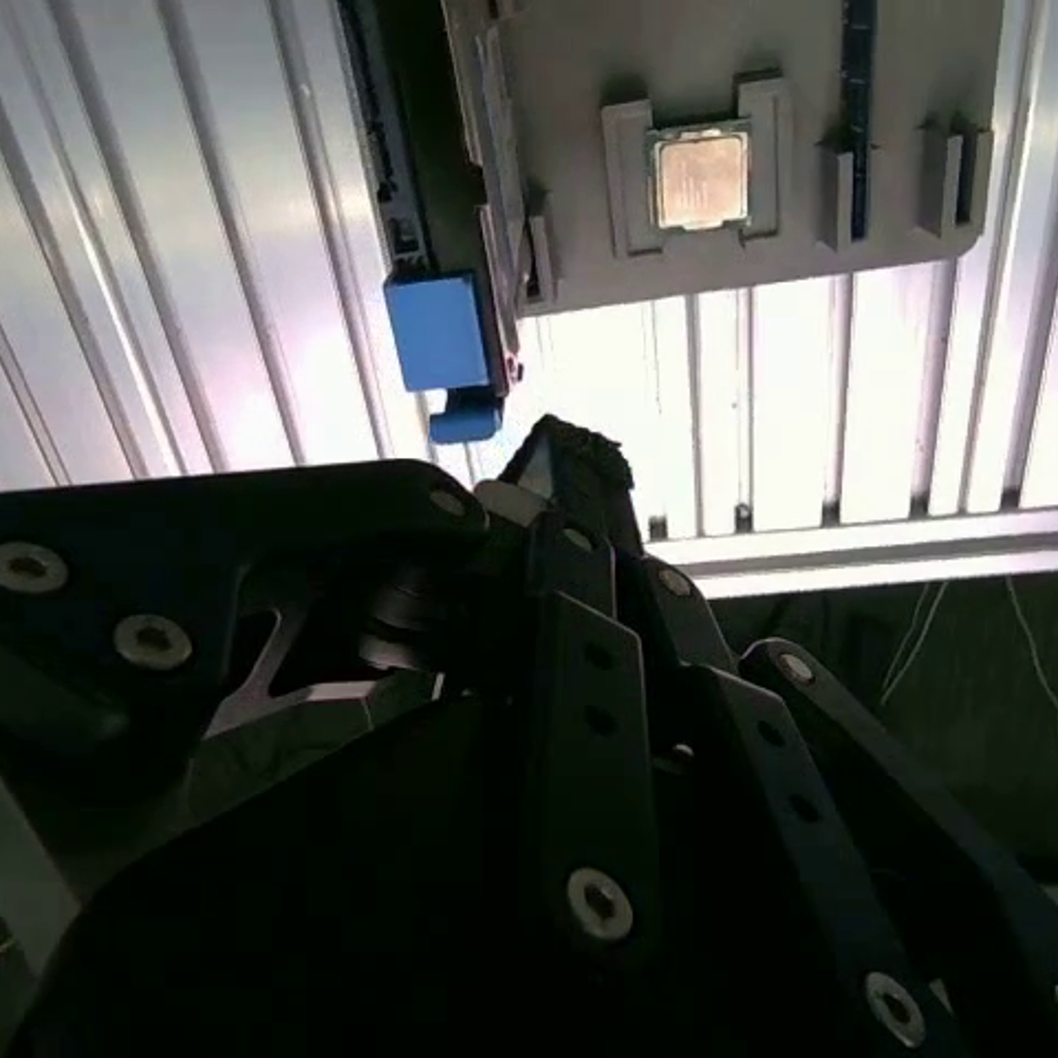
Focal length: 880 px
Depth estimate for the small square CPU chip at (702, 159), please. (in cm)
approximately 30.9 cm
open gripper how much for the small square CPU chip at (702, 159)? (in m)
approximately 0.034 m
